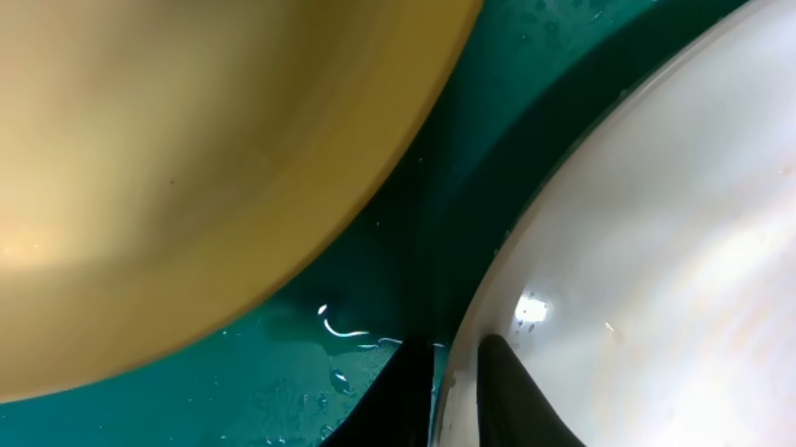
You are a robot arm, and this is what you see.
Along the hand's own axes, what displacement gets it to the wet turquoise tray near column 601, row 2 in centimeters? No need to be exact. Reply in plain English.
For the tool tip to get to the wet turquoise tray, move it 3 centimetres right, 7 centimetres up and 1 centimetre forward.
